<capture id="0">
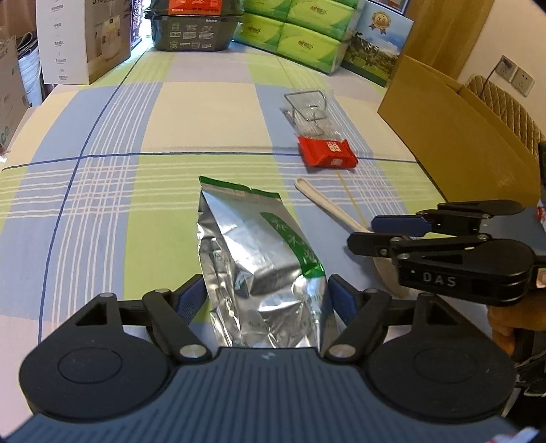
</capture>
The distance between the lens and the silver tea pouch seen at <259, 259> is five inches.
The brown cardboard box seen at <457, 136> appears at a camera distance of ten inches.
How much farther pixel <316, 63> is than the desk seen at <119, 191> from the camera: ten inches.
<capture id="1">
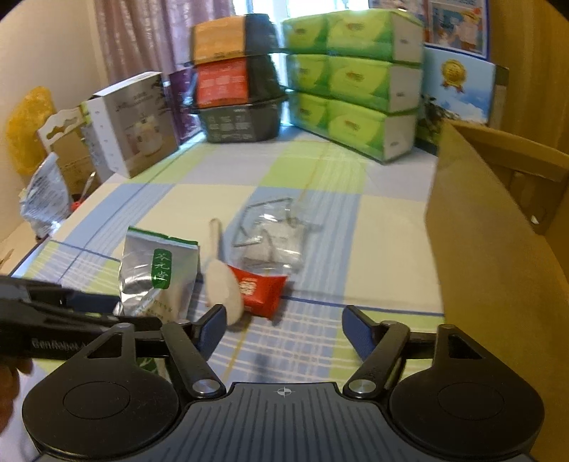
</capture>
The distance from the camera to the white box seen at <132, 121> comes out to sixteen inches.
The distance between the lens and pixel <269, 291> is nine inches.
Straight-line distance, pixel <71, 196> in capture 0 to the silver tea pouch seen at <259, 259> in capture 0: seven inches.
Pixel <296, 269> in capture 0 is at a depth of five inches.
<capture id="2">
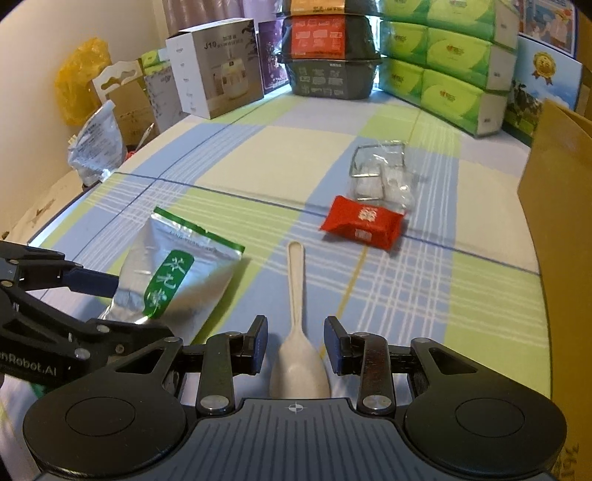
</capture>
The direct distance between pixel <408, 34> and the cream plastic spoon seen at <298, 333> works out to twenty-one inches.
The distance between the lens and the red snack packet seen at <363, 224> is eight inches.
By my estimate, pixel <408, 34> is fourteen inches from the camera.
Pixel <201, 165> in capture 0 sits nine inches from the camera.
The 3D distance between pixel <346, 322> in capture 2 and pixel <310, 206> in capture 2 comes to five inches.
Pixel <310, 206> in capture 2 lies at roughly ten inches from the camera.
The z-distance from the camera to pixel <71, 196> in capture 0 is seven inches.
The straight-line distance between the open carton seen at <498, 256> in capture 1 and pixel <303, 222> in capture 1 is nine inches.
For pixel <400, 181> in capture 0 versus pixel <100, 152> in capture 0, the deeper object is pixel <400, 181> in capture 0.
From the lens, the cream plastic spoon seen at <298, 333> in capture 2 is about six inches away.
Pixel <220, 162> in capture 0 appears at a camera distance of ten inches.
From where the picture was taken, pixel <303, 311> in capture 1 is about nine inches away.
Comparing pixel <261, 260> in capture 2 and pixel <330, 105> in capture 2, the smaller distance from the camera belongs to pixel <261, 260> in capture 2.
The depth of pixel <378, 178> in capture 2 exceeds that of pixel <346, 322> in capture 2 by three inches.
